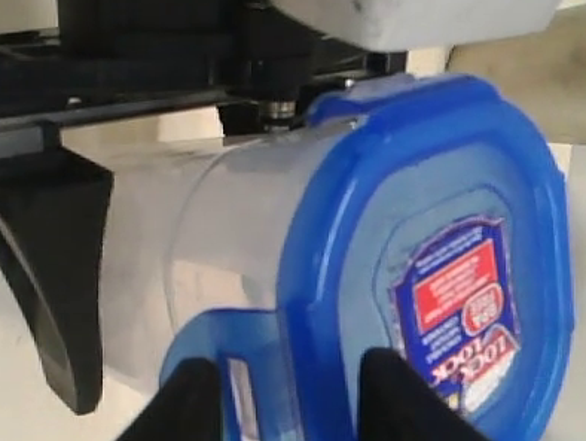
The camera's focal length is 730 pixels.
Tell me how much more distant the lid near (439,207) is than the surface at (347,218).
roughly 2.2 cm
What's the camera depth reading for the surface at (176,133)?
roughly 29.1 cm
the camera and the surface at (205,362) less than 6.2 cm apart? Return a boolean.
false
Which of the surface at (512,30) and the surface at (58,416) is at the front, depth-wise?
the surface at (512,30)
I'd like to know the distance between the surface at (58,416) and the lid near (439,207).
roughly 18.5 cm
